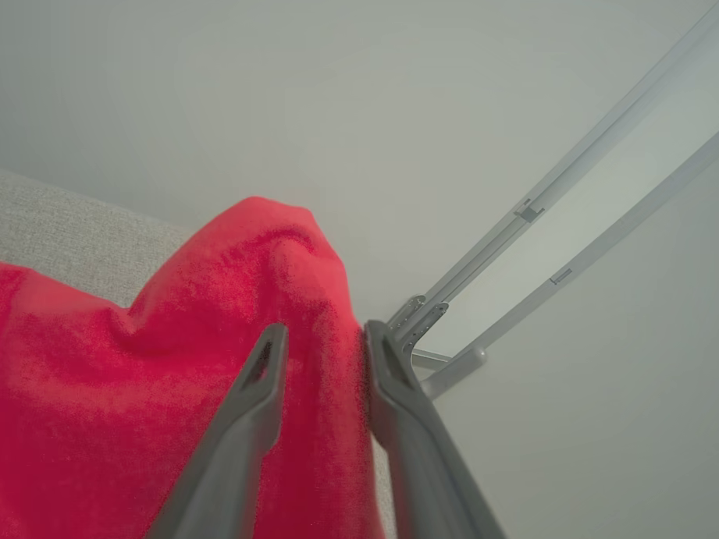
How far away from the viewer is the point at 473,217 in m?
0.695

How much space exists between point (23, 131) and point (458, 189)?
1.991 feet

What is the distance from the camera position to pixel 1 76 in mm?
389

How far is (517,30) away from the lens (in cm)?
50.7

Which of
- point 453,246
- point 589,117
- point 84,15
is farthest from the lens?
point 453,246

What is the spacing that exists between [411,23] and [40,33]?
40.6 centimetres

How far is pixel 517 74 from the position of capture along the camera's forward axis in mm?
545

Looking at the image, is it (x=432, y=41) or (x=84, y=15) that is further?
(x=432, y=41)

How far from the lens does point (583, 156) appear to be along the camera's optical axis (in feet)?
2.150

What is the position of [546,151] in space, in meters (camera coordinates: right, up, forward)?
(0.288, 0.182, 0.638)

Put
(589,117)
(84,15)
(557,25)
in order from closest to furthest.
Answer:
1. (84,15)
2. (557,25)
3. (589,117)

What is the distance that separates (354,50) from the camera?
475 mm

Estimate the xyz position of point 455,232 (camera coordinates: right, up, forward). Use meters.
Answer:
(0.168, 0.064, 0.708)

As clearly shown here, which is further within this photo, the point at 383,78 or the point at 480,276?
the point at 480,276

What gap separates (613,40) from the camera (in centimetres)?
54.5

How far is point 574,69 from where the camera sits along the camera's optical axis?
1.833 ft

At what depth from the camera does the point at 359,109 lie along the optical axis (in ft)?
1.711

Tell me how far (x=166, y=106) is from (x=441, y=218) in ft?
1.471

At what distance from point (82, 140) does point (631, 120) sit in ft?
2.529

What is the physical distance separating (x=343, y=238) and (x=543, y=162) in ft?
1.111

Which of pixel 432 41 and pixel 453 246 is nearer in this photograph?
pixel 432 41

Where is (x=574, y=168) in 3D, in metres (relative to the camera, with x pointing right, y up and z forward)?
(0.345, 0.162, 0.663)

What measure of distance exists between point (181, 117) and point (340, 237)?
0.296m
